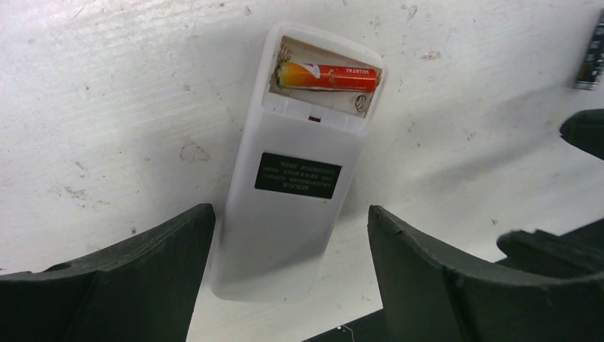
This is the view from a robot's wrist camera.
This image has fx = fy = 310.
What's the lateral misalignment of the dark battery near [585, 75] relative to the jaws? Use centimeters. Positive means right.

16.6

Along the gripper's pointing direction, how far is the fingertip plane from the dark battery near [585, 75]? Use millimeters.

73

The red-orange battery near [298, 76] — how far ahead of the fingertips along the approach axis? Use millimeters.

26

